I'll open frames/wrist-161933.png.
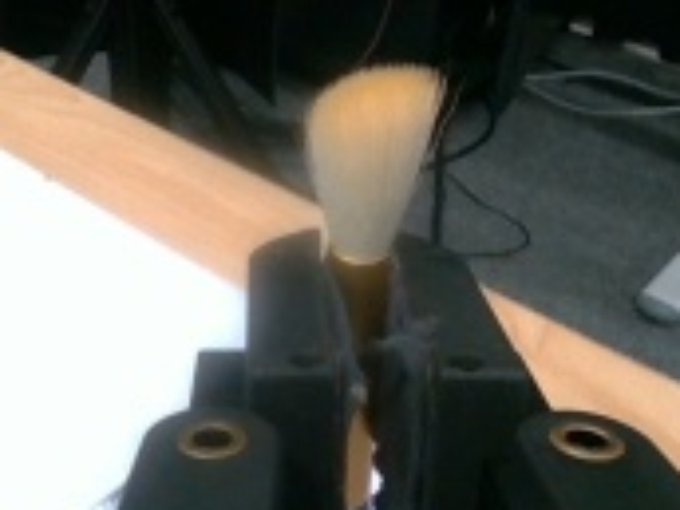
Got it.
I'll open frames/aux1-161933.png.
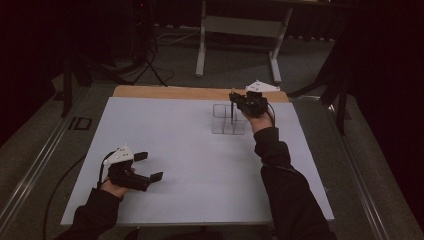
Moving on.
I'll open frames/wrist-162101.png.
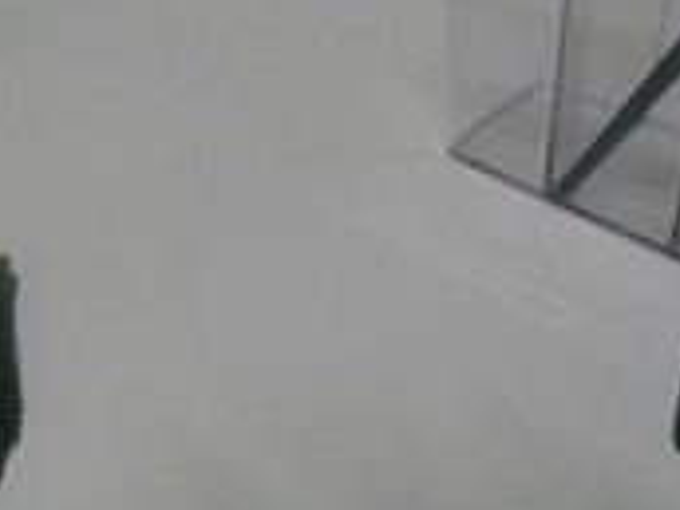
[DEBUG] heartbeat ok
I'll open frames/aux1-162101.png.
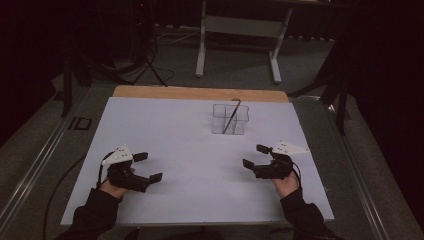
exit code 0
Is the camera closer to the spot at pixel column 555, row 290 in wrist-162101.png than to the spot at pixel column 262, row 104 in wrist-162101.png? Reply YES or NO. YES.
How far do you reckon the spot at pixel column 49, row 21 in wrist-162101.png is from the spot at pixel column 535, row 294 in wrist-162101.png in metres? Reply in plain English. The distance of the spot at pixel column 49, row 21 in wrist-162101.png from the spot at pixel column 535, row 294 in wrist-162101.png is about 0.28 metres.
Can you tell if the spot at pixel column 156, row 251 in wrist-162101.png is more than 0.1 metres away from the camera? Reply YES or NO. YES.
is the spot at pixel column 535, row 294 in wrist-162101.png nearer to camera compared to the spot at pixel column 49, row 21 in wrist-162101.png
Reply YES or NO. YES.
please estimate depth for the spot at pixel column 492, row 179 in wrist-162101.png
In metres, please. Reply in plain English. Along the camera's viewing axis, the spot at pixel column 492, row 179 in wrist-162101.png is 0.29 metres out.
